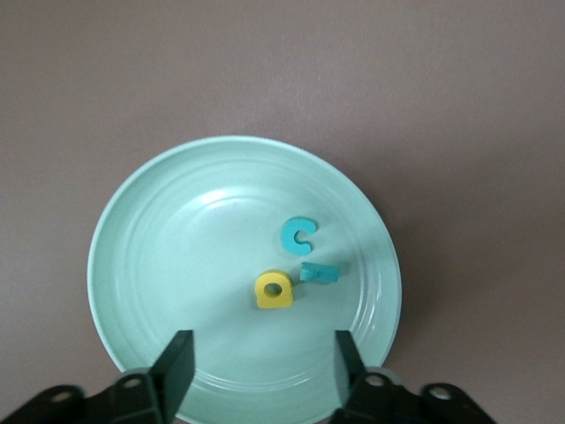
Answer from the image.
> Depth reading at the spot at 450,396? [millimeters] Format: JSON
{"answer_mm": 100}
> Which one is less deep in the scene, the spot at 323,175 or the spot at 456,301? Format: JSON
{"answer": "spot at 323,175"}
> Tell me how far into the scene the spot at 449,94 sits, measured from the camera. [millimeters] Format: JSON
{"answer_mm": 206}
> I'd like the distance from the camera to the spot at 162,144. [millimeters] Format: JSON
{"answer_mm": 225}
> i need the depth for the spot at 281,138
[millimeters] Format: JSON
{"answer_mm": 218}
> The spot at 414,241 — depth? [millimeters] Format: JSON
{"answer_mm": 223}
